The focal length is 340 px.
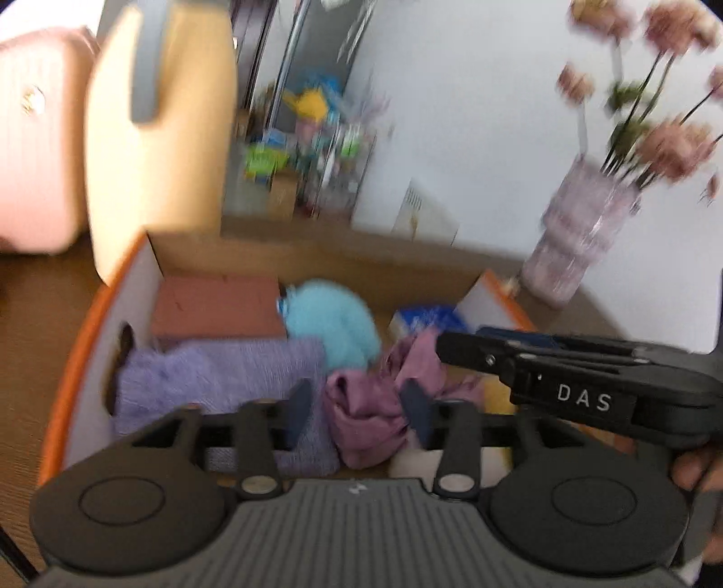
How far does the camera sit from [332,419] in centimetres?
19.1

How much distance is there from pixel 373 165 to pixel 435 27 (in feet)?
2.876

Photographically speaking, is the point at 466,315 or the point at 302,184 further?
the point at 302,184

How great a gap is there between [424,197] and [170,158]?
122.9 cm

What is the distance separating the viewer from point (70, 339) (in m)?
0.200

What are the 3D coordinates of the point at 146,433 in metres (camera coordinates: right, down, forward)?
(-0.056, 0.034, 0.071)

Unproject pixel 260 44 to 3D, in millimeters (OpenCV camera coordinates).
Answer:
(-1224, -3179, 3145)

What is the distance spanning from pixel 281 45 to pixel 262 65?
345 millimetres

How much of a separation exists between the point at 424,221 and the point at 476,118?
467mm

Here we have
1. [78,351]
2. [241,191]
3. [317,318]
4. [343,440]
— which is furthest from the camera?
[241,191]

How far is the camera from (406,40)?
147.7 cm

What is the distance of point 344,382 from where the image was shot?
19.9cm

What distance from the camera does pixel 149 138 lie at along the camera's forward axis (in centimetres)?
18.8

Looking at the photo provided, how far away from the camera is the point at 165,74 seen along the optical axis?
16.0 centimetres

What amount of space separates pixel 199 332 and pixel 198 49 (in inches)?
8.09

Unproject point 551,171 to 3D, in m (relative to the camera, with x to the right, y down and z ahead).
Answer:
(0.514, -0.350, 0.753)

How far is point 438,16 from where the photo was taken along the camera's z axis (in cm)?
118.1

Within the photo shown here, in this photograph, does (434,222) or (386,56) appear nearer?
(434,222)

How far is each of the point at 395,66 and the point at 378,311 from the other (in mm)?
1876

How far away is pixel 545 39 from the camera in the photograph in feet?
2.204

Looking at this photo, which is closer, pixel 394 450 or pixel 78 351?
pixel 78 351

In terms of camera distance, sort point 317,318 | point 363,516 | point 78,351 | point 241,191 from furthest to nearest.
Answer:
point 241,191
point 317,318
point 78,351
point 363,516

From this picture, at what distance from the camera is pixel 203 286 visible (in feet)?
0.825
